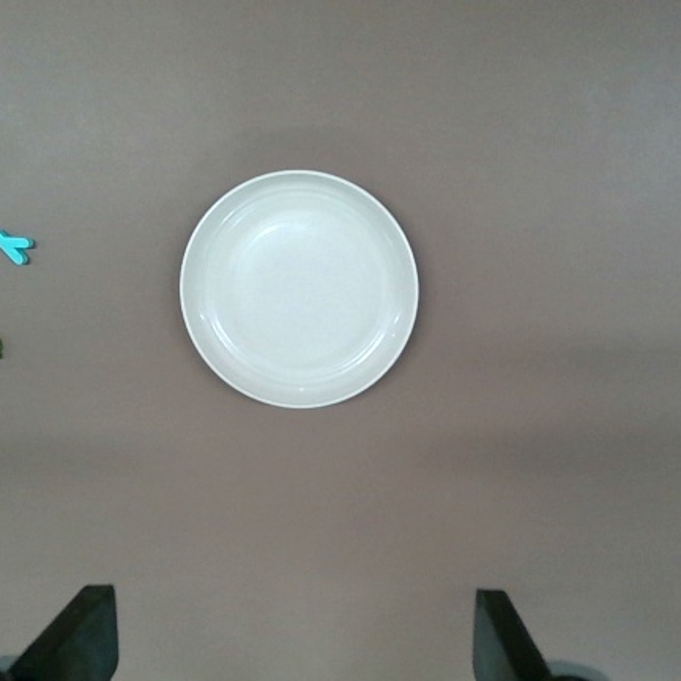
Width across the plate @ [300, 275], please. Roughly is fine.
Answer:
Something like 0.20 m.
